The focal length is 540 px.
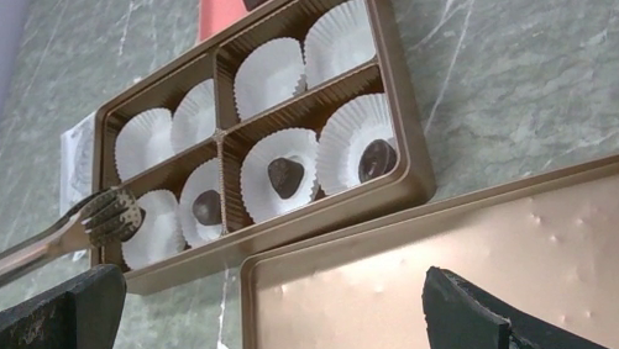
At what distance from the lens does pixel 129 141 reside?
573 mm

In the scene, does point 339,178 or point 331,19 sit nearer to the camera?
point 339,178

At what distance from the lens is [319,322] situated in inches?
16.10

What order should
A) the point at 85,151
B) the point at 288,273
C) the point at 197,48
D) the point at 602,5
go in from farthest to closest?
1. the point at 85,151
2. the point at 197,48
3. the point at 288,273
4. the point at 602,5

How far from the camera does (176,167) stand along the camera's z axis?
50.1 cm

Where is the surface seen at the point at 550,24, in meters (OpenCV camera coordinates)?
(0.169, -0.105, 0.389)

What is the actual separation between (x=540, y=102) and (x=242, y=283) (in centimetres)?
26.7

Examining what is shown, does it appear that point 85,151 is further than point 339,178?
Yes

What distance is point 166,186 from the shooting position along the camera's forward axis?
522 mm

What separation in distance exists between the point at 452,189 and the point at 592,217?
3.60 inches

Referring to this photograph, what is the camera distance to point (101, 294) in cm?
13.1

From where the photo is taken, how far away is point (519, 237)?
350 millimetres

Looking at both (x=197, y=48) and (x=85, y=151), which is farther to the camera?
(x=85, y=151)

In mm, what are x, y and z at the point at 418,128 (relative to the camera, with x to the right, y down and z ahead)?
(80, -33, 402)

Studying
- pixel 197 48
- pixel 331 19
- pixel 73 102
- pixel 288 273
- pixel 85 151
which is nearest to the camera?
pixel 288 273

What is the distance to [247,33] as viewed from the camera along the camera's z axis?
49.6cm

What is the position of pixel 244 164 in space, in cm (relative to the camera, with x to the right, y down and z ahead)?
(-5.8, -0.8, 46.9)

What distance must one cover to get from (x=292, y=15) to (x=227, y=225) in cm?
19.4

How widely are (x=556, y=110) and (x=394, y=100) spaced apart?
10.7 centimetres

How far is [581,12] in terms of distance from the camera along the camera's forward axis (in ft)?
1.243

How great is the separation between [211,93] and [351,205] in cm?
22.8

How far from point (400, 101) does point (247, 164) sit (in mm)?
150

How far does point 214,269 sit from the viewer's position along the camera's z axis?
1.547ft
